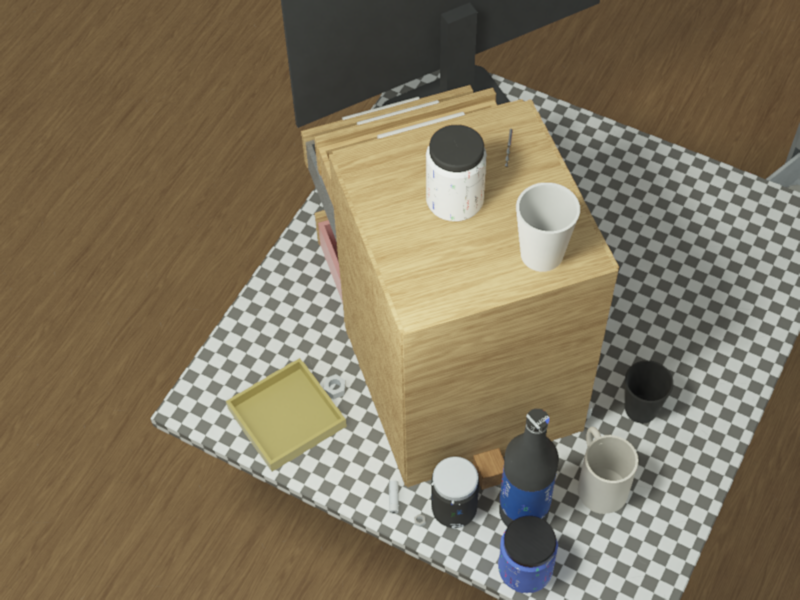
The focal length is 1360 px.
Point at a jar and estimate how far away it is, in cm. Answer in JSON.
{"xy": [455, 172], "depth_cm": 171.6}
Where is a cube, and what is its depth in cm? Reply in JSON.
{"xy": [489, 468], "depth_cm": 206.3}
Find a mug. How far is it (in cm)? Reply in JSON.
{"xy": [609, 466], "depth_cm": 209.2}
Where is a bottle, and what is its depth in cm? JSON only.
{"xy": [529, 471], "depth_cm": 188.3}
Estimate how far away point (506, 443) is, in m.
2.082
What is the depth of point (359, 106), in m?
3.615
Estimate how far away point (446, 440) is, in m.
2.003
